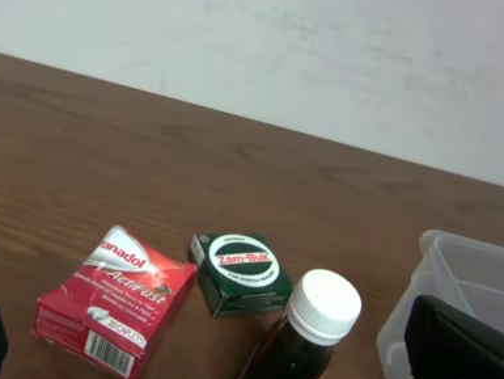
Input: The red packet at [117, 304] sits toward which compass direction, east or west, if this photo was taken with the camera level and looking north?
Output: West.
Input: If a text caption were centered exactly between the red packet at [117, 304] and the bottle at [317, 328], on which side of the caption would the red packet at [117, 304] be: left or right?
Output: Left.
Input: Is nudging the bottle at [317, 328] to the left in the camera frame the way to close the gap between it and the gripper?
Output: Yes.
